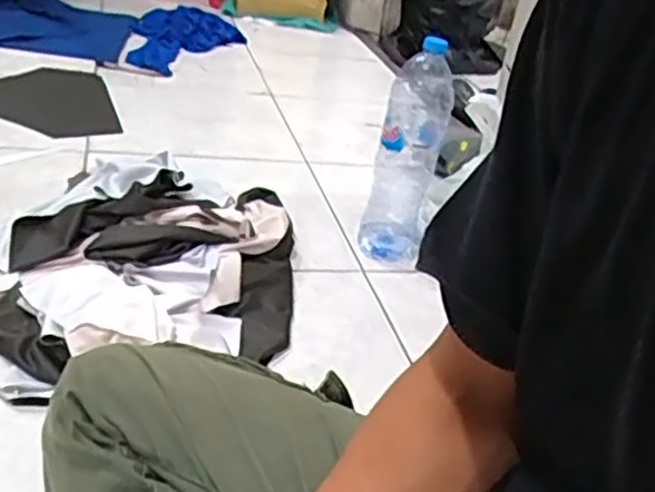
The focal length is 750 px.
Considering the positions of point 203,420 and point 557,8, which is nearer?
point 557,8

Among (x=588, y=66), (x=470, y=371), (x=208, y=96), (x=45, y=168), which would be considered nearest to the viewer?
(x=588, y=66)

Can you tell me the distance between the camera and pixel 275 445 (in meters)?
0.551

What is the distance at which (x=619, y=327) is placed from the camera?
28.1 cm

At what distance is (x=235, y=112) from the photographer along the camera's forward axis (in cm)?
158.5

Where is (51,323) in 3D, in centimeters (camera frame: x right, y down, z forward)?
(-29.6, 8.3, 79.8)

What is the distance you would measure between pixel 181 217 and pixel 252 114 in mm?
656

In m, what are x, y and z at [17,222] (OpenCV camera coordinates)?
(-0.427, -0.033, 1.024)

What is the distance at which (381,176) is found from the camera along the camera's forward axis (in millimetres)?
1106

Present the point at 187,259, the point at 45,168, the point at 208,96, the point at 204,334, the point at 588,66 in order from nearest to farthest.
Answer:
the point at 588,66, the point at 204,334, the point at 187,259, the point at 45,168, the point at 208,96

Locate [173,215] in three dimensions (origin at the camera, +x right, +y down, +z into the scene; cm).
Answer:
(-20.6, -4.1, 99.6)

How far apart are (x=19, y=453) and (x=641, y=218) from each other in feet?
1.992

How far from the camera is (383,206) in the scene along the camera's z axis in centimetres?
111.6

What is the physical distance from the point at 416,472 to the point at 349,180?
0.949 metres

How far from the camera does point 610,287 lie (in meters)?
0.283

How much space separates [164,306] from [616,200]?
652mm

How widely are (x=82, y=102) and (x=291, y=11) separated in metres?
0.881

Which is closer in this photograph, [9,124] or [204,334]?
[204,334]

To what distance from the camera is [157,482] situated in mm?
526

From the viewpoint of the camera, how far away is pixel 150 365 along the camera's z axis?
1.976ft

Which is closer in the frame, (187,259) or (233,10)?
(187,259)

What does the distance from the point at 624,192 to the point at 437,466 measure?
0.213 metres

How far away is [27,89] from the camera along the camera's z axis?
153.5 centimetres
